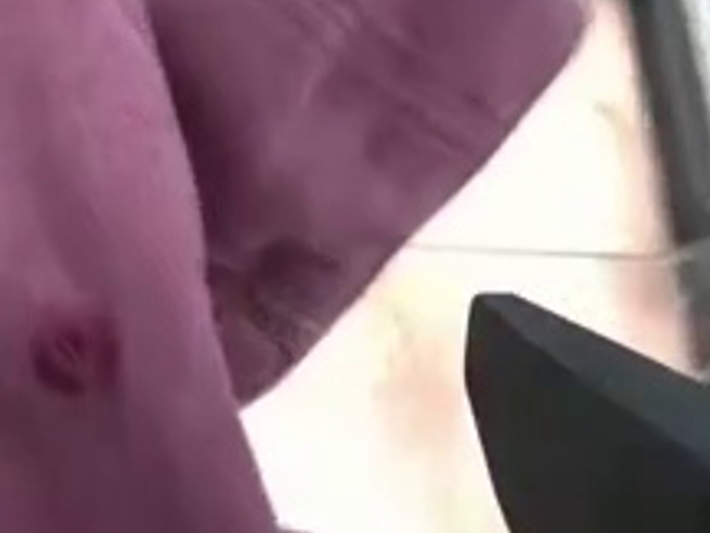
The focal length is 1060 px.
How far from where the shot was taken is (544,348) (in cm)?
9.7

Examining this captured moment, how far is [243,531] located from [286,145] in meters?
0.058

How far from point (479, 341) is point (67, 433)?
4.4 centimetres

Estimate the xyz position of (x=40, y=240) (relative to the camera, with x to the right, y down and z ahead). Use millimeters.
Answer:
(-34, -3, 110)

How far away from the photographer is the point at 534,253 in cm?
42.6

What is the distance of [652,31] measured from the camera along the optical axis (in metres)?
0.513

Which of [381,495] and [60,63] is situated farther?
[381,495]

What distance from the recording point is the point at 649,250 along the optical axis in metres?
0.454

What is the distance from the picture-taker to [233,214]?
0.148 metres

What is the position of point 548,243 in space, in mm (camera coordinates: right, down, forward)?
(70, -10, 430)

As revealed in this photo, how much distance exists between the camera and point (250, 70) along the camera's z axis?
14.5cm

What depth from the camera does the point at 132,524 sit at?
0.367 feet

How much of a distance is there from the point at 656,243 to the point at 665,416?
38.5 centimetres

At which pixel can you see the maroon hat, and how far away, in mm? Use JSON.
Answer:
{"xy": [155, 174], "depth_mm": 108}

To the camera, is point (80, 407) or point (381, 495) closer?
point (80, 407)

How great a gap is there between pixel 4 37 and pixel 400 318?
28.1 cm

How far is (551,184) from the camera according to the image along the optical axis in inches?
17.57

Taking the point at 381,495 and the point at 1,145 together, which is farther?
the point at 381,495
